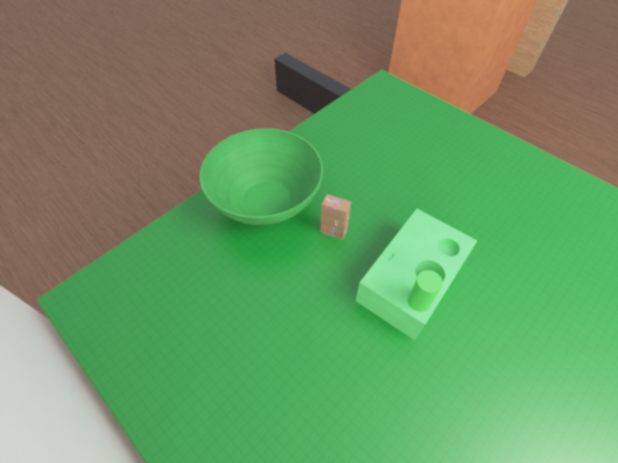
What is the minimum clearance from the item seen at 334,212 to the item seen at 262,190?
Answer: 2.0 centimetres
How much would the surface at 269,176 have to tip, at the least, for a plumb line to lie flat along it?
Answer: 50 deg
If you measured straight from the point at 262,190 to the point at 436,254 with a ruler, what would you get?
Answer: 38.0 centimetres
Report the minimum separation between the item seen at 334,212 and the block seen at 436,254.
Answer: 9.1 centimetres
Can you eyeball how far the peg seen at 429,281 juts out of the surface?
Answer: 6.7 centimetres
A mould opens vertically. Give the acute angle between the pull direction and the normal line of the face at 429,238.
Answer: 0 deg
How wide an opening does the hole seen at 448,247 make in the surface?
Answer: 3.8 centimetres
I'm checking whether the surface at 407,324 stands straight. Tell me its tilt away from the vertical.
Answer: 0 deg
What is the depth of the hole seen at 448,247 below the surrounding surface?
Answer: 1.5 centimetres
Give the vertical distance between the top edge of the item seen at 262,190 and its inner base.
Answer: 8.9 centimetres
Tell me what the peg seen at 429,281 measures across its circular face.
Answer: 3.6 centimetres
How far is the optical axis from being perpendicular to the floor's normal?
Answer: 55 deg
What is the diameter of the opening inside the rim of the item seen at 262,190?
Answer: 22.6 centimetres
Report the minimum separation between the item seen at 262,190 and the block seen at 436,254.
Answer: 16.0 centimetres
